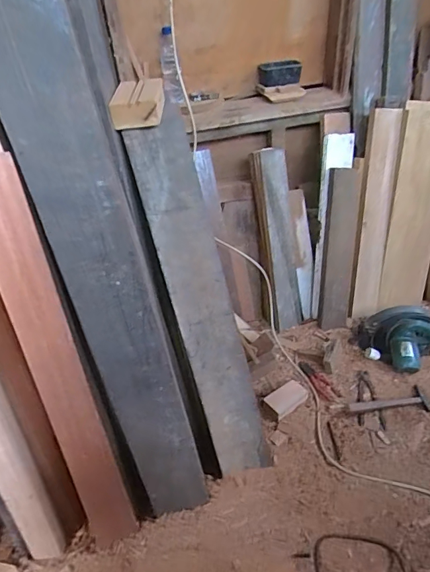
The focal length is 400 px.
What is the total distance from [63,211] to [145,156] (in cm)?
31.3

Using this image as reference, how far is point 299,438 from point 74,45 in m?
1.122

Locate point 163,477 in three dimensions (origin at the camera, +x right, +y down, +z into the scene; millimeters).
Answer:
(-130, 478, 1008)

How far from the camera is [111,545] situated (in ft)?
3.424

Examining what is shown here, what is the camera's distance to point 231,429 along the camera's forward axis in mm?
1116

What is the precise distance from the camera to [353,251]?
1564mm

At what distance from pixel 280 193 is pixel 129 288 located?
875 mm

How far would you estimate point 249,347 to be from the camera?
1355mm

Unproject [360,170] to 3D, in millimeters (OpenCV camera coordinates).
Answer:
(535, -425, 1490)

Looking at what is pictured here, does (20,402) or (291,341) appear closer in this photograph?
(20,402)

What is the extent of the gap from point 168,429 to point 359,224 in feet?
3.463

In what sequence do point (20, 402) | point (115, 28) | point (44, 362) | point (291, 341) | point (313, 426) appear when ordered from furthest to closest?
point (291, 341) > point (313, 426) > point (115, 28) > point (20, 402) > point (44, 362)

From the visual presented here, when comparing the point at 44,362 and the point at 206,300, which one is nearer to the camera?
the point at 44,362

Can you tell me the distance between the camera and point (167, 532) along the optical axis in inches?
41.63

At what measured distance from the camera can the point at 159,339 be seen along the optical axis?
870mm

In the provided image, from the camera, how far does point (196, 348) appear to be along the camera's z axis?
1078mm

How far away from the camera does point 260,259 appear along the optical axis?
1.618 metres

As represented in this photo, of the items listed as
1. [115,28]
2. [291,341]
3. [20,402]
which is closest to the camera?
[20,402]

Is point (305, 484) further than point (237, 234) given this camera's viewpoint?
No

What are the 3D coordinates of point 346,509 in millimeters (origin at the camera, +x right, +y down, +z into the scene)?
(352, 596, 1077)

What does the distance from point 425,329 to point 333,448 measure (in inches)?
21.00

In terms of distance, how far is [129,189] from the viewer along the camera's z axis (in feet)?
3.056

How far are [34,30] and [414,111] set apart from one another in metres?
1.311
